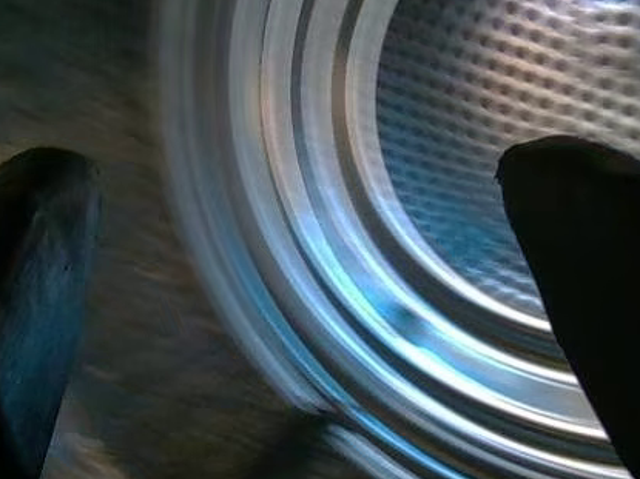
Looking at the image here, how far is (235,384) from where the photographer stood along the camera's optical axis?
0.468 meters

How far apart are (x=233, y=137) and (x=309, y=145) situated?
0.057 m

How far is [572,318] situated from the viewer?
90 mm

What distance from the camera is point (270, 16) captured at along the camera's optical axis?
44.0 cm

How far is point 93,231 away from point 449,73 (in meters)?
0.390

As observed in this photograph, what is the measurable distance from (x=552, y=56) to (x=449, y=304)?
7.33 inches

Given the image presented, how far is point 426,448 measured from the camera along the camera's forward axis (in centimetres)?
46.1

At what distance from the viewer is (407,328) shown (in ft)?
1.569

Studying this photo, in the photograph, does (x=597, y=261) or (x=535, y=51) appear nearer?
(x=597, y=261)

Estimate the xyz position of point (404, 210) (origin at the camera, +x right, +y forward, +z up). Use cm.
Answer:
(6.2, 47.3, 2.2)

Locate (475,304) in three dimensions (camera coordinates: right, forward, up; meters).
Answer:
(0.112, 0.471, -0.047)

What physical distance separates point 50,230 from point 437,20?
0.400 m

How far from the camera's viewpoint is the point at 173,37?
0.433 metres

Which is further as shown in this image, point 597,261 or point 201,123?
point 201,123

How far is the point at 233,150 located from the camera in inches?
18.31

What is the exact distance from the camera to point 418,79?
446 millimetres

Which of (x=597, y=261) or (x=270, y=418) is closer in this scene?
(x=597, y=261)

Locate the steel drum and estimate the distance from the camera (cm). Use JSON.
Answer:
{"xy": [535, 119], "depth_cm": 42.9}
